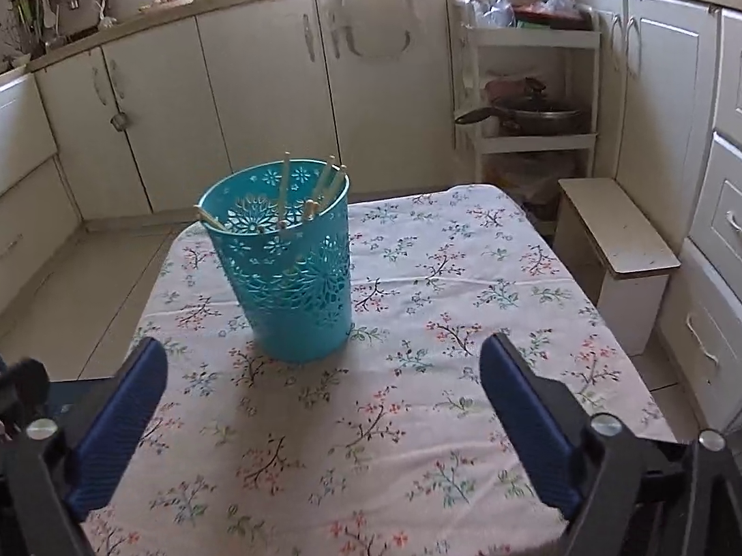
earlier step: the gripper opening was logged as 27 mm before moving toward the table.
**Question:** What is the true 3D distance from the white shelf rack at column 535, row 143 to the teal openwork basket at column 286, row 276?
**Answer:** 91.4cm

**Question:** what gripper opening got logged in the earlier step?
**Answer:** 27 mm

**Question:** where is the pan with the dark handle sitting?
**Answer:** the pan is on a shelf of the white rack.

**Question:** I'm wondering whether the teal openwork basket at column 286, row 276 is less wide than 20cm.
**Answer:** yes

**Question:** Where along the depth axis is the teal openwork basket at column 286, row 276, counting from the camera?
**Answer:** 32.8cm

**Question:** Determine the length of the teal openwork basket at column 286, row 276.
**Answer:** 19.4cm

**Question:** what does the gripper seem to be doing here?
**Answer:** handling sticks and a basket

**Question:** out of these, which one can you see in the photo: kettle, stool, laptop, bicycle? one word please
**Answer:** stool

